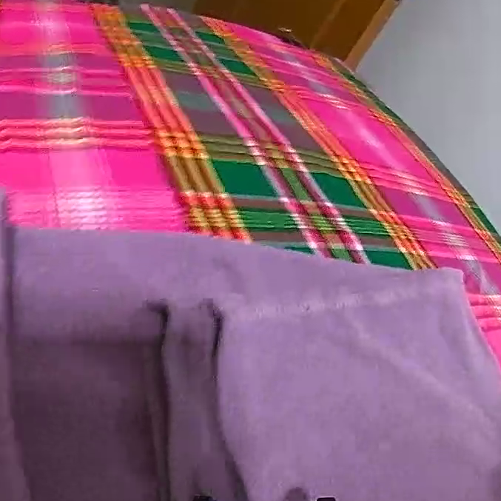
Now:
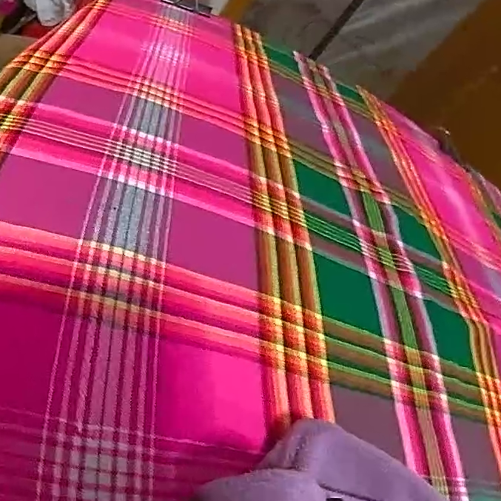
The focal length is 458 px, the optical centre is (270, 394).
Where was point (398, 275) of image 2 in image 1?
out of view
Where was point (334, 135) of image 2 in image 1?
out of view
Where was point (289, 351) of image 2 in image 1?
out of view
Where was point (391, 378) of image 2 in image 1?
out of view
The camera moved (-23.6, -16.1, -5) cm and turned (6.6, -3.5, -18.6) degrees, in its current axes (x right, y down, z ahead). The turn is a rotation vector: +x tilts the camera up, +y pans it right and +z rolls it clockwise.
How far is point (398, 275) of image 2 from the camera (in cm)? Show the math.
Same point in image 1: out of view, so can't triangulate
Depth ≈ 24.4 cm
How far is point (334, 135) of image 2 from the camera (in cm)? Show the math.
Same point in image 1: out of view, so can't triangulate
Depth ≈ 29.4 cm
